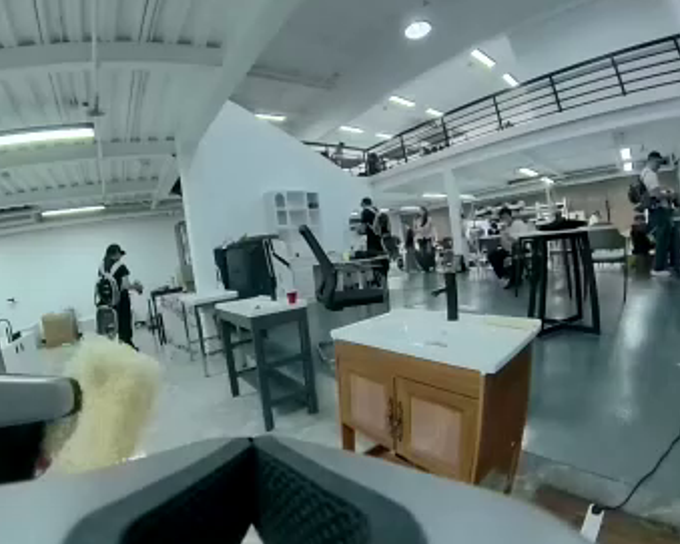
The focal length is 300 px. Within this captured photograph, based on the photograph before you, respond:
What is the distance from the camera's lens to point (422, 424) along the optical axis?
0.888 meters

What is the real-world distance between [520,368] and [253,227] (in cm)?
418.5

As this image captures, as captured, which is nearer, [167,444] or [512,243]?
[167,444]

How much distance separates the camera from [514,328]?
3.164 ft

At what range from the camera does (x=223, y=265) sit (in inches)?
143.22

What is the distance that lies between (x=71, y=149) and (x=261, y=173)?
283.5cm

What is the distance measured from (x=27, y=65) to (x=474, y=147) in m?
7.282

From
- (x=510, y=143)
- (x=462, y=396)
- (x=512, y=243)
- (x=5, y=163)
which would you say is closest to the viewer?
(x=462, y=396)

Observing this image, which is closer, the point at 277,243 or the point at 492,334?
the point at 492,334

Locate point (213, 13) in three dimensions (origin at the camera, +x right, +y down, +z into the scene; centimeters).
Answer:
(-78.1, -190.6, 169.3)

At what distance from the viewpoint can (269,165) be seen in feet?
15.755

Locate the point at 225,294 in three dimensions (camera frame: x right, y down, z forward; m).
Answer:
(-1.205, 0.232, 3.049)

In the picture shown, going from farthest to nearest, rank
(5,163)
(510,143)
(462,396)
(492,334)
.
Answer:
(510,143)
(5,163)
(492,334)
(462,396)

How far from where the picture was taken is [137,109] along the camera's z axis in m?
2.557

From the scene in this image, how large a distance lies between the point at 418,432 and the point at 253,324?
1156 mm

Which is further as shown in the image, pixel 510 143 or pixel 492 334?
pixel 510 143

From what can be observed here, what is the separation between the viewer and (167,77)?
87.85 inches

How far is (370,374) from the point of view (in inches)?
41.05

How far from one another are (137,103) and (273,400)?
10.349ft

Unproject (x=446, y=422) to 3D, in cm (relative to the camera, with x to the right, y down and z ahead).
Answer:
(31.9, 41.9, 82.5)

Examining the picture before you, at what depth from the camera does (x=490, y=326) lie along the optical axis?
1033mm

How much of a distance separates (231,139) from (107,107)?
2112 millimetres

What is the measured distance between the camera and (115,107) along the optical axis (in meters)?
2.361
